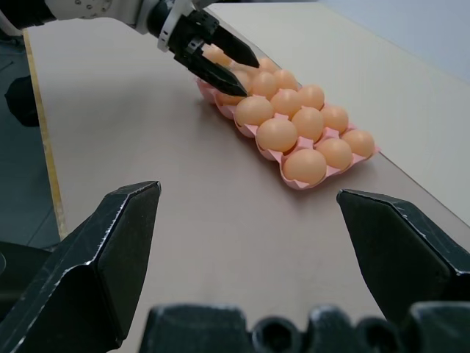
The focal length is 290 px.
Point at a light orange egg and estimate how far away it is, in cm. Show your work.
Position in the image: (307, 119)
Endpoints: (293, 116), (322, 128)
Size in the image = √((322 - 293)² + (128 - 116)²) = 31 px
Real size ≈ 3.6 cm
Depth = focal length · real size / size in the image = 290 · 3.6 / 31 = 33.7 cm
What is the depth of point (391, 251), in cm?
7.4
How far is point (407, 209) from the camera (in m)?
0.072
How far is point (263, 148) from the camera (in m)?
0.312
